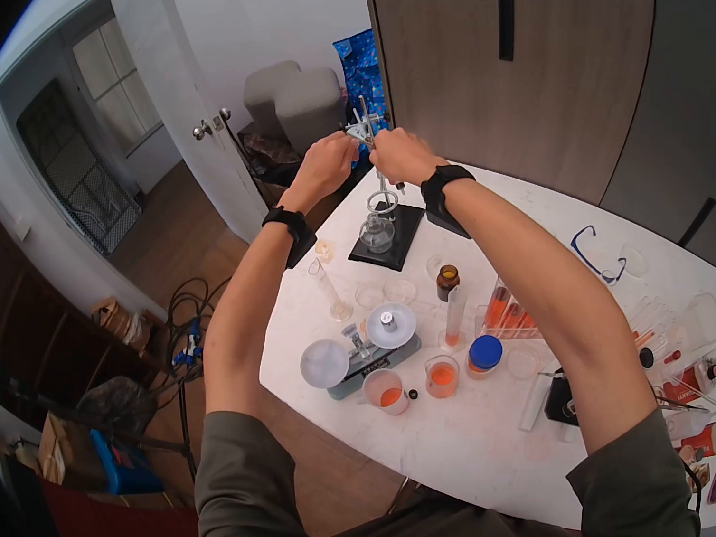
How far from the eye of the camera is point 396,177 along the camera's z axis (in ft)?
1.11

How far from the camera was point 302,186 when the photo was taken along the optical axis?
15.81 inches

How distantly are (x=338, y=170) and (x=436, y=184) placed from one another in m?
0.19

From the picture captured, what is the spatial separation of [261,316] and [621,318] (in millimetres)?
354

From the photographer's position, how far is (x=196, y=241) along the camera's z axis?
6.419 feet

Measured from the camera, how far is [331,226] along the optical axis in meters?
0.76

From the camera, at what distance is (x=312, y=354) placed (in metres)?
0.45

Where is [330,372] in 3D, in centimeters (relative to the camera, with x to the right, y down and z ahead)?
(-4.5, 16.1, 43.2)

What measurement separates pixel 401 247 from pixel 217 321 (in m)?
0.46

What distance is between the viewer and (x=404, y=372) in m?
0.50

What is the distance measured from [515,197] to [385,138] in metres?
0.53

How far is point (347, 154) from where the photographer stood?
16.79 inches

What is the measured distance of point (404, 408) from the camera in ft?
1.49

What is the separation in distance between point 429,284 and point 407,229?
0.15 metres

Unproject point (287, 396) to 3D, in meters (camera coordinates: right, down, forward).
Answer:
(-0.142, 0.248, 0.518)

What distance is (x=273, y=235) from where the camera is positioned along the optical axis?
0.35 meters

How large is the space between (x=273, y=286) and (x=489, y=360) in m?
0.32

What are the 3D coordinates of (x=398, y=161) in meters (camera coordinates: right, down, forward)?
(0.047, -0.127, 0.328)
